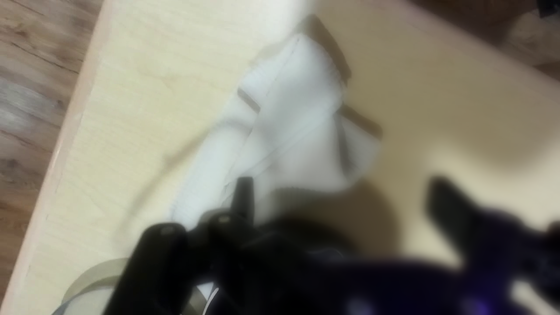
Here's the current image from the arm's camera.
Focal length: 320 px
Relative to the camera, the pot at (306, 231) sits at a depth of 378 mm.
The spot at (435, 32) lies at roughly 374 mm from the camera.
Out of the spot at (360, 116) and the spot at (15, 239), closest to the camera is the spot at (360, 116).
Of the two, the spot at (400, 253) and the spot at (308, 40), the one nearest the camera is the spot at (308, 40).
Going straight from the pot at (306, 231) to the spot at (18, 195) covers 1377 mm.
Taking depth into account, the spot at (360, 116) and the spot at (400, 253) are 186 mm apart.
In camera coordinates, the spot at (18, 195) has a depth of 1257 mm.
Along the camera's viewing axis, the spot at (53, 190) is 390 mm out.
